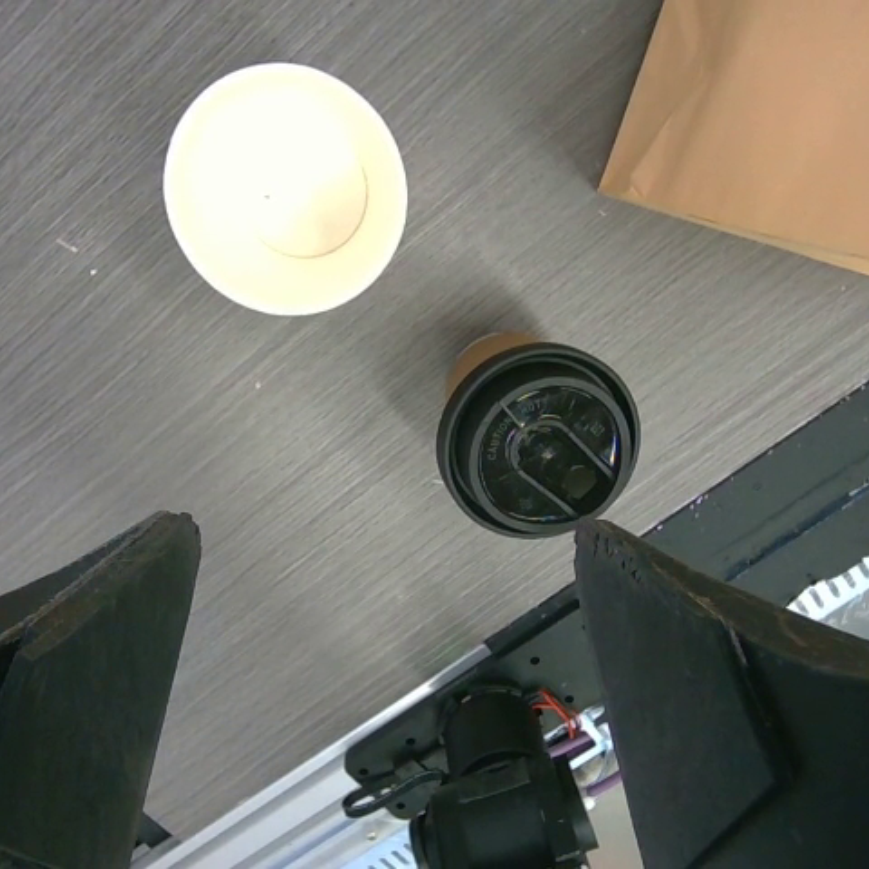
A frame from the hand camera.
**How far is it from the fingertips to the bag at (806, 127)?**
That's about 170 mm.

